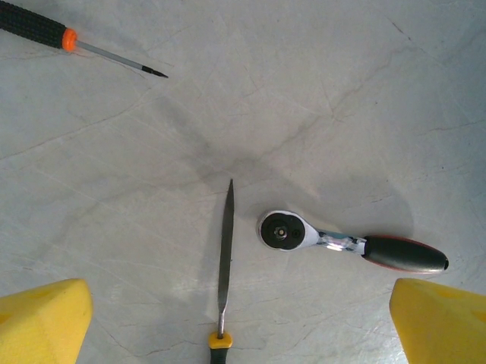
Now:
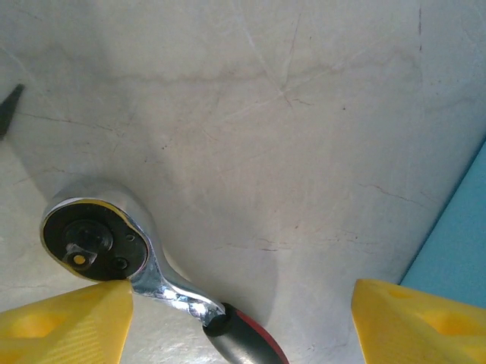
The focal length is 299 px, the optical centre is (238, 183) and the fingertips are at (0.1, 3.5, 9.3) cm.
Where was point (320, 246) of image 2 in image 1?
[414, 185]
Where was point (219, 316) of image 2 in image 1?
[365, 244]
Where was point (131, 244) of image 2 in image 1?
[295, 222]
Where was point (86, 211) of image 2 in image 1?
[272, 218]
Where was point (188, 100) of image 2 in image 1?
[290, 149]
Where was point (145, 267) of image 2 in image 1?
[307, 230]
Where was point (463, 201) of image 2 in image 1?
out of view
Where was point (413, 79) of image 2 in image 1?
[416, 55]
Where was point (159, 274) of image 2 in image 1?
[316, 233]
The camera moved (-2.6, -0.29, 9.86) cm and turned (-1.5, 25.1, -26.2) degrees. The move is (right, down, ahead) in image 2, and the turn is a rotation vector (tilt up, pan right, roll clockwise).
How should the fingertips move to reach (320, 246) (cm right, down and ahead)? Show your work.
Same point in image 1: (414, 185)
Lens distortion: small
Corrected for the turn = (414, 185) rotated by (1.5, -25.1, 26.2) degrees = (256, 218)
Parallax in x = 256 - 320 = -64 px
Pixels from centre = 256 - 238 = 18 px
Depth = (focal length * move right - pixels from centre * move ahead) / parallax = (299 * (-2.6) - 18 * 9.86) / (-64) = (-777.4 - 177.48) / (-64) = -954.88 / (-64) = 14.9 cm
Right of the camera = (x - centre x) * depth / focal length = (320 - 238) * 14.9 / 299 = 4.1 cm
Down from the camera = (y - centre y) * depth / focal length = (246 - 183) * 14.9 / 299 = 3.1 cm
Offset = (right, down, depth) - fingertips = (4.1, 3.1, 14.9) - (0.1, 3.5, 9.3) = (4.0, -0.4, 5.6) cm
Would closing now pinch that exact spot? no
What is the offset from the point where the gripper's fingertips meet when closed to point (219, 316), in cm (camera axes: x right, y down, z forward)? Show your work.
Same point in image 1: (365, 244)
Lens distortion: small
Corrected for the turn = (365, 244) rotated by (1.5, -25.1, 26.2) degrees = (196, 250)
Parallax in y = 250 - 316 = -66 px
Pixels from centre = 250 - 183 = 67 px
Depth = (focal length * move down - pixels from centre * move ahead) / parallax = (299 * (-0.29) - 67 * 9.86) / (-66) = (-86.71 - 660.62) / (-66) = -747.33 / (-66) = 11.3 cm
Right of the camera = (x - centre x) * depth / focal length = (219 - 238) * 11.3 / 299 = -0.7 cm
Down from the camera = (y - centre y) * depth / focal length = (316 - 183) * 11.3 / 299 = 5.0 cm
Offset = (right, down, depth) - fingertips = (-0.7, 5.0, 11.3) - (0.1, 3.5, 9.3) = (-0.8, 1.5, 2.0) cm
Would closing now pinch that exact spot? no
